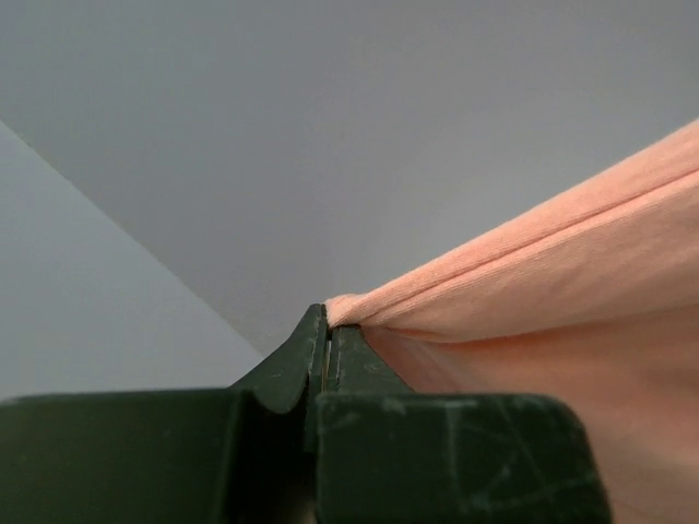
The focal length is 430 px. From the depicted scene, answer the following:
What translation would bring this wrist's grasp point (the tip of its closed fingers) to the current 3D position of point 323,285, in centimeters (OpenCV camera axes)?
(-4.4, 1.4, 60.0)

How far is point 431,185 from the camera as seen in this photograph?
67.0 cm

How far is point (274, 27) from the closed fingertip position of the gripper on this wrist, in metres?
0.471

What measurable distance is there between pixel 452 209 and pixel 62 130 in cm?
55.8

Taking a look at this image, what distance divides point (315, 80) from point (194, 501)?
57.5cm

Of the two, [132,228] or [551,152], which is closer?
[132,228]

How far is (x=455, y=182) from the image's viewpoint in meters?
0.676

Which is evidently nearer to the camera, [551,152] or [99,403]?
[99,403]

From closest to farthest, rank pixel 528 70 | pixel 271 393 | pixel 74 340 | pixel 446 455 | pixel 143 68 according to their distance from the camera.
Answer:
pixel 446 455 < pixel 271 393 < pixel 74 340 < pixel 143 68 < pixel 528 70

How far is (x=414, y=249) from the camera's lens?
2.430 ft

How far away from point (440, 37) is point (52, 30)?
1.474 feet

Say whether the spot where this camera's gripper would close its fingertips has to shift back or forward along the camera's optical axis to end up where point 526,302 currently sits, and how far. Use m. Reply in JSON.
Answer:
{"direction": "back", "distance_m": 0.021}

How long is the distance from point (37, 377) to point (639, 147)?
881 millimetres

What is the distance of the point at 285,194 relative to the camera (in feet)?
2.069

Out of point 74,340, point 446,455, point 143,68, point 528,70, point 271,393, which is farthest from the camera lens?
point 528,70

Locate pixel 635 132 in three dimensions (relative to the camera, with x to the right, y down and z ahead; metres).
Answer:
(0.458, -0.220, 0.686)

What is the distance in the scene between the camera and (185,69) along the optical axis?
508mm

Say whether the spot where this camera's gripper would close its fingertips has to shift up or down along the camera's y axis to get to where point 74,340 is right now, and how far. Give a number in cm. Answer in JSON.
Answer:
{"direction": "down", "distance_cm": 5.8}

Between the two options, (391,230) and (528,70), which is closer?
(528,70)

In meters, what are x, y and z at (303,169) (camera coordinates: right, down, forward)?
(-0.071, -0.141, 0.613)

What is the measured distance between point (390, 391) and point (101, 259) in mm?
557

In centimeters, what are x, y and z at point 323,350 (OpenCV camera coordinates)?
(-0.7, 2.0, 10.3)

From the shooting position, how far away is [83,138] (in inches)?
20.79

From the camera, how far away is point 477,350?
0.158 m

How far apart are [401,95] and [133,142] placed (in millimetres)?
356

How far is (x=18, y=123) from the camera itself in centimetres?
50.7

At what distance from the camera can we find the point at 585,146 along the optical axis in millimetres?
683
